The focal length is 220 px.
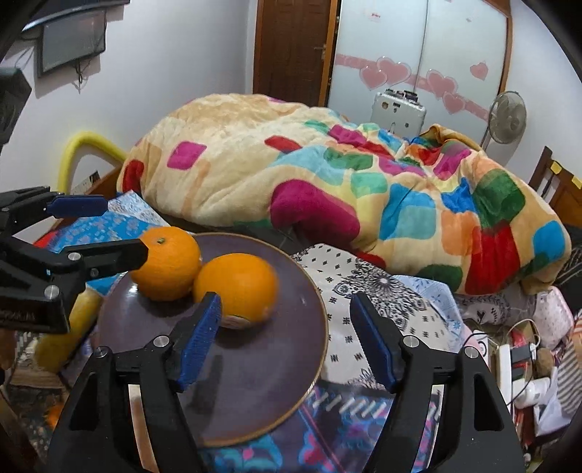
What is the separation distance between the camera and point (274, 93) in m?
2.16

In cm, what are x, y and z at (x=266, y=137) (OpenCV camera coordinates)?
(-4.3, -24.6, 49.4)

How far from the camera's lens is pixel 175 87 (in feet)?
4.06

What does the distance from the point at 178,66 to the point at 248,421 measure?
1910mm

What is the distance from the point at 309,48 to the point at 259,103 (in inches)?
70.57

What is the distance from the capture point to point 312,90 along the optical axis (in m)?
2.00

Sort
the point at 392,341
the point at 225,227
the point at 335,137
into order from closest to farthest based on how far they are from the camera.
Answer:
the point at 392,341
the point at 225,227
the point at 335,137

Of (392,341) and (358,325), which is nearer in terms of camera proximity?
(392,341)

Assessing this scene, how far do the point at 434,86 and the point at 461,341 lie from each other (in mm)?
1839

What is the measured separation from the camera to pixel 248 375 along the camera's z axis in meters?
0.14

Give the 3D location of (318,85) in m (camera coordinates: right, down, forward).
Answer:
(0.354, -1.640, 1.936)

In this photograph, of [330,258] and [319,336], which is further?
[330,258]

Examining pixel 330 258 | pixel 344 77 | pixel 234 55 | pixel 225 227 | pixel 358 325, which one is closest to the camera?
pixel 358 325

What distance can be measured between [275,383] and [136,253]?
0.12 meters

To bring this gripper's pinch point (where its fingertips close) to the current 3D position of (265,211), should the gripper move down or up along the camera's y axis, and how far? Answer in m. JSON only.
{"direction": "up", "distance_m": 0.085}

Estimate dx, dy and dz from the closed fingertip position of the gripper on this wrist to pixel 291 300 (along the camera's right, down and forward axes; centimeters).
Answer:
(0.4, 1.2, 5.4)

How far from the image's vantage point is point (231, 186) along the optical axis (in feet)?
1.35

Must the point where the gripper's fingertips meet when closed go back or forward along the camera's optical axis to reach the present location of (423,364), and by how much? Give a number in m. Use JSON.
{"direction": "back", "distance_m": 0.072}

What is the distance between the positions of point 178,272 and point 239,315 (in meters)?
0.06

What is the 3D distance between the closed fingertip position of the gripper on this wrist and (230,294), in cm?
4.0

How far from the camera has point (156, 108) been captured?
3.836 feet

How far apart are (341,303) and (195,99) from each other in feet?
6.52

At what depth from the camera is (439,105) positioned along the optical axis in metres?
1.22

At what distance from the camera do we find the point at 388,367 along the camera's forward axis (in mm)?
63

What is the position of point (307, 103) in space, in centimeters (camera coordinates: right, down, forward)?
(25.2, -150.5, 211.3)

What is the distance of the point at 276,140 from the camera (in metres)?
0.50

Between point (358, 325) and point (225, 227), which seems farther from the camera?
point (225, 227)
